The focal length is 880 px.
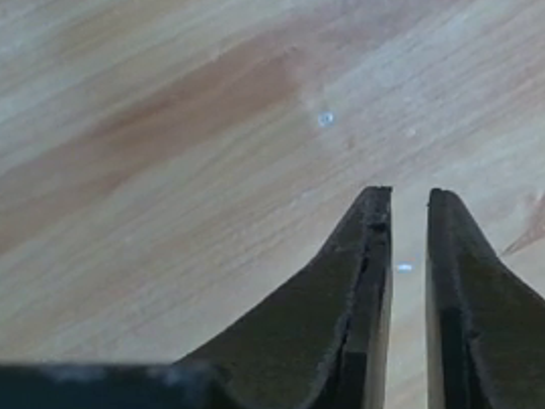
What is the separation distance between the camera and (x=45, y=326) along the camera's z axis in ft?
0.61

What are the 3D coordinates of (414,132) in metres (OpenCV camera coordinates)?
(0.031, -0.016, 0.187)

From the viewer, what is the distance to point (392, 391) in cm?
20.9

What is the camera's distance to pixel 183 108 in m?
0.18

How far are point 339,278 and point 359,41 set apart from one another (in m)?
0.09

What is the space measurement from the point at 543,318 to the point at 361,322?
1.9 centimetres

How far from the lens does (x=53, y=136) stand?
17.3 cm

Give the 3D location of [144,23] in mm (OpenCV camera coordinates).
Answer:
(-24, -34, 168)

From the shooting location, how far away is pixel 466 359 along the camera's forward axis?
0.08 metres

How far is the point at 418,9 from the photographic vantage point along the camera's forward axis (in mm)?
178

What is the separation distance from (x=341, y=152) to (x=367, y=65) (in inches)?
0.76

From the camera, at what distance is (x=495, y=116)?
0.622 ft

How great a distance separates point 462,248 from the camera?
0.11m

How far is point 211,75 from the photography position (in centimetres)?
17.4

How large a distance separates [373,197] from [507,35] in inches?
2.48

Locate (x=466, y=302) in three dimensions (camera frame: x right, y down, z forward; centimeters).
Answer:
(2.1, 1.1, 9.5)

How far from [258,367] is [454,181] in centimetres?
12.2
